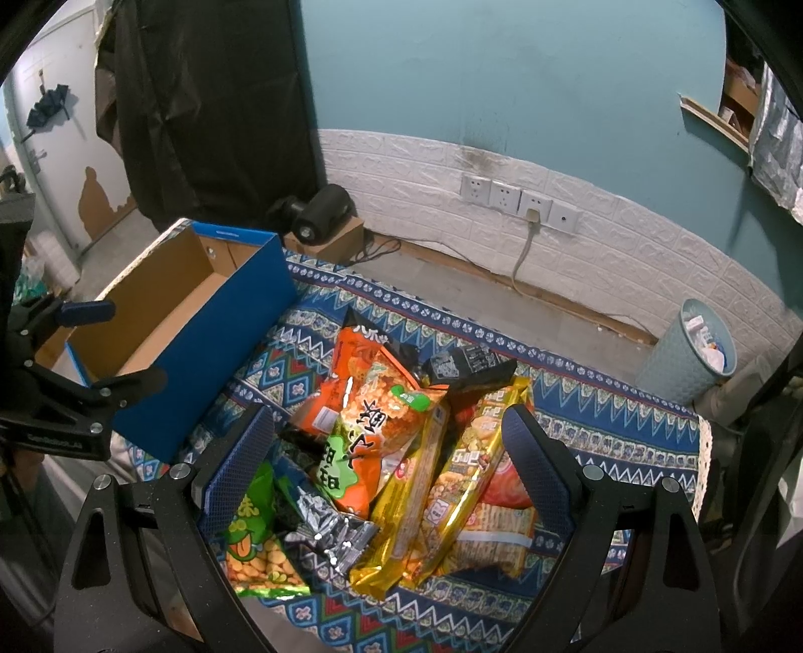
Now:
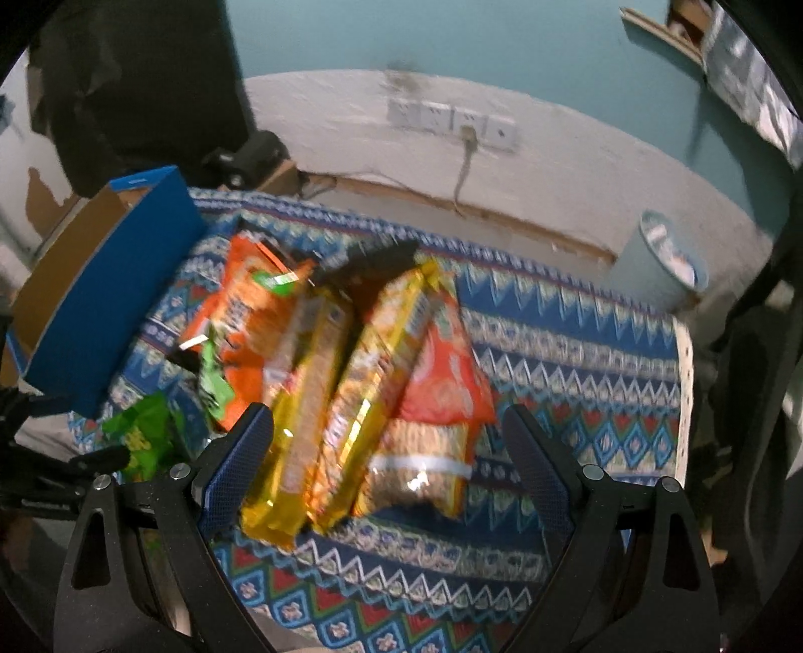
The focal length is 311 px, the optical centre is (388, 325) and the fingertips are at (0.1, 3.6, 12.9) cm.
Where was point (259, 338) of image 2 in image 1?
[390, 440]
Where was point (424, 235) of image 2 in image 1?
[510, 342]
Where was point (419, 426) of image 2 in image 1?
[500, 509]
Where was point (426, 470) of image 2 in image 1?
[502, 542]
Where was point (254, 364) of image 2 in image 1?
[376, 456]
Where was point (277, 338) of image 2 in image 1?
[405, 440]
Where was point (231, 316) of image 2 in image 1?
[368, 420]
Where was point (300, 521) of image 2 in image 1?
[396, 579]
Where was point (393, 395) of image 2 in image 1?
[484, 485]
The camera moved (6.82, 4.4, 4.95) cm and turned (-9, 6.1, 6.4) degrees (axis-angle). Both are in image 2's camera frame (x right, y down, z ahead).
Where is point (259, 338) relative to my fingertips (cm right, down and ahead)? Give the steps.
In image 1: (390, 440)
Lens distortion: too large to triangulate
Depth by eye ≈ 18.7 cm
Right of the camera ≈ -8.3 cm
Down from the camera ≈ 0.9 cm
Offset = (right, down, depth) − fingertips = (-8.3, 0.9, 18.7) − (0.1, 3.6, 12.9) = (-8.4, -2.7, 5.8) cm
If I closed now, would that point be between the fingertips? no
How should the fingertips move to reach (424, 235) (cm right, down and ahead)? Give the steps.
In image 1: (510, 342)
Lens distortion: too large to triangulate
Depth by eye ≈ 31.5 cm
Right of the camera ≈ 3.8 cm
Down from the camera ≈ -9.4 cm
Offset = (right, down, depth) − fingertips = (3.8, -9.4, 31.5) − (0.1, 3.6, 12.9) = (3.7, -13.0, 18.6) cm
If I closed now, would that point be between the fingertips? no
